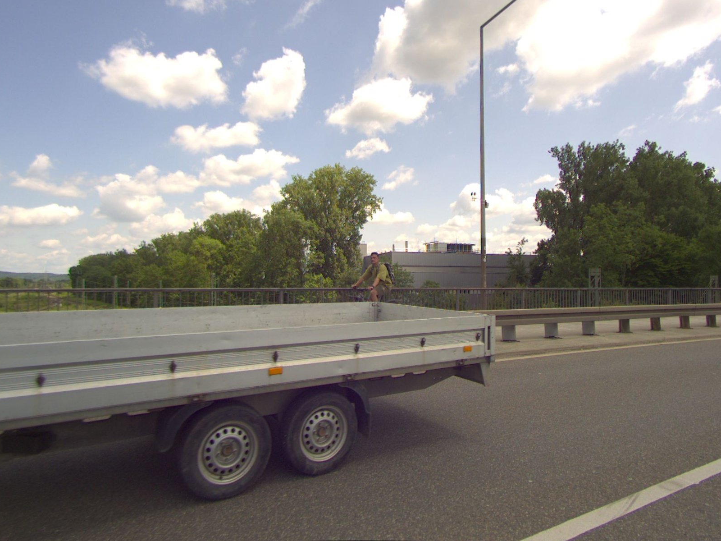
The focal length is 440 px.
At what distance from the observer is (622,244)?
187ft

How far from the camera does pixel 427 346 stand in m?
3.61

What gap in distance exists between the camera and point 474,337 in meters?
3.86

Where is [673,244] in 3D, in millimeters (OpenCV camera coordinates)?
(38842, -3152, 54531)

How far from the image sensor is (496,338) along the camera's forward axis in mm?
4035

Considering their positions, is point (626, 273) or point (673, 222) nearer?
point (626, 273)

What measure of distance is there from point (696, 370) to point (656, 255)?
185ft

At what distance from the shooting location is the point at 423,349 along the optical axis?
11.8ft

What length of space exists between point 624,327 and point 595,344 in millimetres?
2777

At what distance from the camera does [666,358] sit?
25.5 ft

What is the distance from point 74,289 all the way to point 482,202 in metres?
10.2

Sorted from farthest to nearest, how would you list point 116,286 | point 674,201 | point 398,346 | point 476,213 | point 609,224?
point 674,201
point 609,224
point 476,213
point 116,286
point 398,346

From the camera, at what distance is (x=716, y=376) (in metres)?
6.53

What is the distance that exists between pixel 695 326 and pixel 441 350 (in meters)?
11.8

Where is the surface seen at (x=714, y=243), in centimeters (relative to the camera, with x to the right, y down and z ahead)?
(4145, -306, 5144)

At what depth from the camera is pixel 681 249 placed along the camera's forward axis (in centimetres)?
5464

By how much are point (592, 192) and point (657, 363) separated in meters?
76.1

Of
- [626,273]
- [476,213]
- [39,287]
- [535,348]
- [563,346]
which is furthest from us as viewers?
[626,273]

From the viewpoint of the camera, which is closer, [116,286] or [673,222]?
[116,286]

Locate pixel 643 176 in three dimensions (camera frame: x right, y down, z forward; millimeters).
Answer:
(46653, -14828, 72451)

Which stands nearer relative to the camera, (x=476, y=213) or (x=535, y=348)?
(x=535, y=348)

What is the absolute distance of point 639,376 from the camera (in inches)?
253

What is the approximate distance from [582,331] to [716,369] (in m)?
3.47
